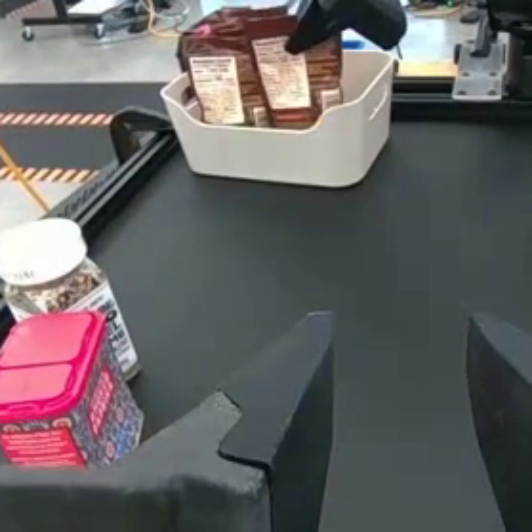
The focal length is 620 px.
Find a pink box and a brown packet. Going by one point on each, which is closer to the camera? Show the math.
Pink box: pixel (56, 407), depth ≈ 26.6 cm
Brown packet: pixel (302, 77), depth ≈ 52.2 cm
Compare the depths: 26.6 < 52.2
Closer to the camera: pink box
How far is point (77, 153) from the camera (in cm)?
270.9
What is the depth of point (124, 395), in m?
0.334
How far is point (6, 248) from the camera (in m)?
0.325
